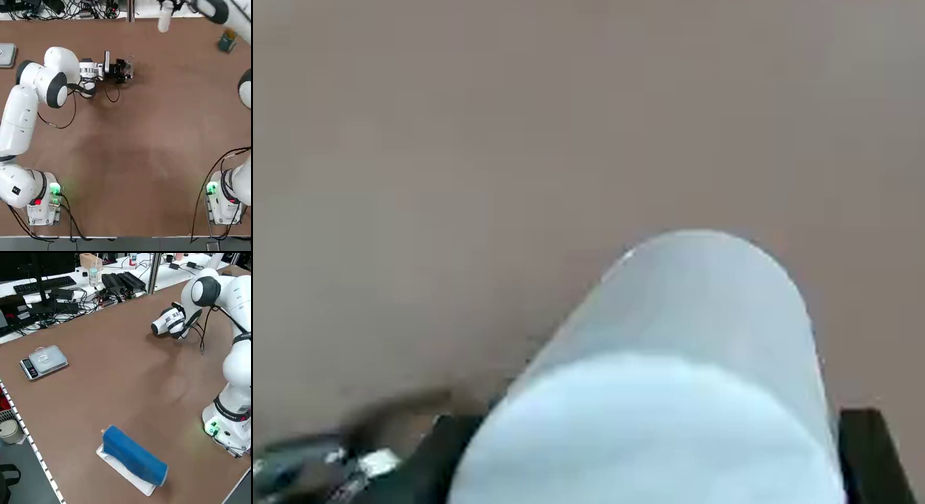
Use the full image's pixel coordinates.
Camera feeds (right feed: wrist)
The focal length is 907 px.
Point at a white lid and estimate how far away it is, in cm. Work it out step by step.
Location: (656, 479)
Edge pixels: (466, 453), (837, 453)
Size in the image = 837 - 466 = 371 px
Physical size ≈ 4.9 cm
Distance from the camera = focal length · physical size / size in the image = 907 · 4.9 / 371 = 12.0 cm
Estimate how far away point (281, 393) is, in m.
0.539
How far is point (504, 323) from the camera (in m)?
0.526
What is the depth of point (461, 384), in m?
0.528
